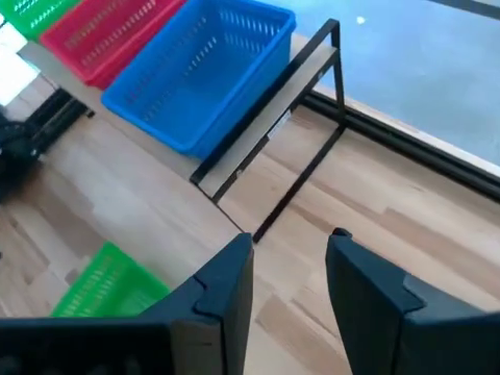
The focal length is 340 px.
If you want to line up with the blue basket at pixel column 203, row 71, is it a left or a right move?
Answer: Left
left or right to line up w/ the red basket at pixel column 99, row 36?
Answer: Left
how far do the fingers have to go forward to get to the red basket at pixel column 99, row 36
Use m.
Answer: 0.328 m
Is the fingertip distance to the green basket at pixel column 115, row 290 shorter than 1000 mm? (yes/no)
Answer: Yes
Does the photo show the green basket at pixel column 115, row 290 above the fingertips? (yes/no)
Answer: No
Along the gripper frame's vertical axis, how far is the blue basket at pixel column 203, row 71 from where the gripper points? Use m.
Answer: Up by 0.046 m
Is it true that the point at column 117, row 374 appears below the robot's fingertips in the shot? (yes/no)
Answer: Yes
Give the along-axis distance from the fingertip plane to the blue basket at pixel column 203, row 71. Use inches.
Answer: 11.1 in
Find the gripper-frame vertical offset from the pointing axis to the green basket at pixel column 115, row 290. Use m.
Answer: Down by 0.221 m
